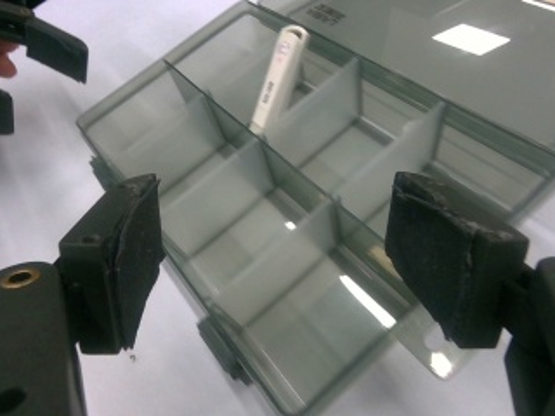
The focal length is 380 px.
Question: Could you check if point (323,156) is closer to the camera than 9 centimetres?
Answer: nope

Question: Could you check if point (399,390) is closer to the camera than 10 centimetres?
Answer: nope

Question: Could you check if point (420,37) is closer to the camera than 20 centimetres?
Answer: nope

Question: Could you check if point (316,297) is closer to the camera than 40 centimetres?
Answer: yep

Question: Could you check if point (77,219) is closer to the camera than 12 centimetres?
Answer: nope

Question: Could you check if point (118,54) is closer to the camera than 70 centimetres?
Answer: yep

